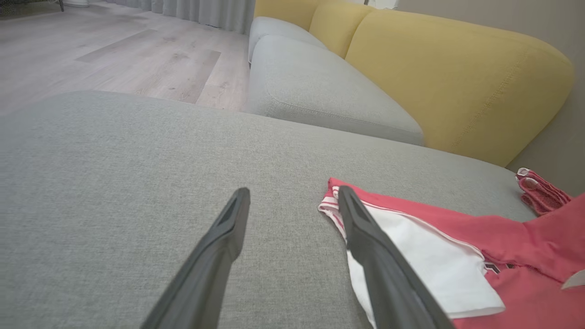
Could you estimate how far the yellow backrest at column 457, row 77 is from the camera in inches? 27.4 in
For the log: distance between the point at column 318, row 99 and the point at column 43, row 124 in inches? 21.9 in
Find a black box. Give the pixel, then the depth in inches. not in this picture
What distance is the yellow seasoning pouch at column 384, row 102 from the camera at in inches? not in this picture
